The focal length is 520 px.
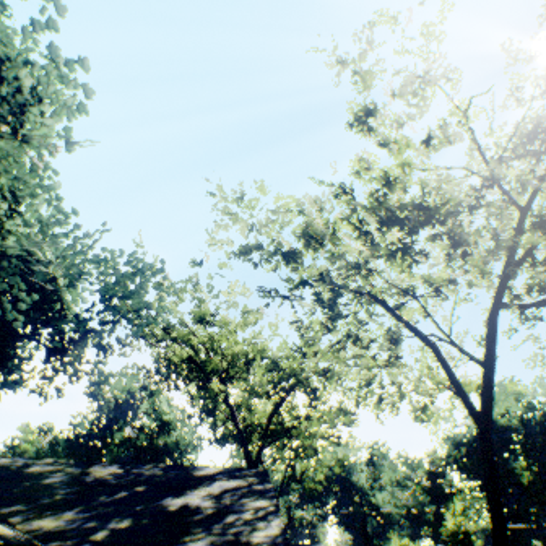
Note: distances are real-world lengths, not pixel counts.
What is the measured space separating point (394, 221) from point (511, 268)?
5469 millimetres

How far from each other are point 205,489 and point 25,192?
408 inches

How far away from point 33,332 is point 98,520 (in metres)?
14.0

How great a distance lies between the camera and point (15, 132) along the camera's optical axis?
15.7 meters

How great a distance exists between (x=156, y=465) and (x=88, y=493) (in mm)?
3114

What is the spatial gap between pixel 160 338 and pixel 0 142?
19.5 meters

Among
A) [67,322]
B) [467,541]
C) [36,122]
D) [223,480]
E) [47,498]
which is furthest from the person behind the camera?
[467,541]

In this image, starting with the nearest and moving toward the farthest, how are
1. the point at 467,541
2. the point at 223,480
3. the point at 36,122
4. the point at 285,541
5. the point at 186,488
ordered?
the point at 285,541 < the point at 186,488 < the point at 223,480 < the point at 36,122 < the point at 467,541

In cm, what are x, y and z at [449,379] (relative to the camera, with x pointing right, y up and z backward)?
(769, -484, -2439)

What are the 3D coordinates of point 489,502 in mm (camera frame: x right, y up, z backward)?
(8485, -9251, -21679)

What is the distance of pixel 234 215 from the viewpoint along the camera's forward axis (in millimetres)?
25985

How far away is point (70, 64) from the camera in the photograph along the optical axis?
2325 centimetres

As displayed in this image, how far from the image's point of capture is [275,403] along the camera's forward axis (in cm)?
4071

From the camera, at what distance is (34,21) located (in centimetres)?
2187

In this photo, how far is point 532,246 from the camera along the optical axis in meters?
23.2

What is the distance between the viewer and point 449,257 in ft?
80.4

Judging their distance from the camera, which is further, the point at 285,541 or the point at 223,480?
the point at 223,480

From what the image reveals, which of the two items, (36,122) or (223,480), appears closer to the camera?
(223,480)

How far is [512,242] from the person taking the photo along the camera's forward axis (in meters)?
22.5

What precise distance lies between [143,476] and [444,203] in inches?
657

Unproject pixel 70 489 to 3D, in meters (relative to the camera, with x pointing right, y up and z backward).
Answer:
(-4.78, -5.11, -11.42)

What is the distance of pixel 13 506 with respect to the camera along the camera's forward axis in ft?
32.9

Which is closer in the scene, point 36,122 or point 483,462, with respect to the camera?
point 36,122
